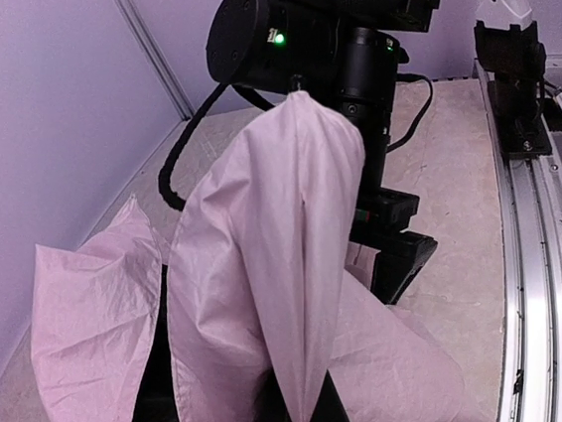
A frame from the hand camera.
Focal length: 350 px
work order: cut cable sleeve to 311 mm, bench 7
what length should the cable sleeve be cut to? 311 mm
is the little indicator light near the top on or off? it's on, glowing green.
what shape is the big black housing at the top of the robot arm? roughly cylindrical
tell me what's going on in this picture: a crumpled piece of pale pink fabric is bunched up close to the camera, with a black robot arm behind it and metal rails along the right side.
Measured from the camera, is the pink fabric @ (304, 261) farther than the metal rail @ (541, 261)? No
Give me the difference in range between the spot at pixel (518, 147) and the spot at pixel (358, 104), the first being farther. Measure in cm. Approximately 16.8 cm
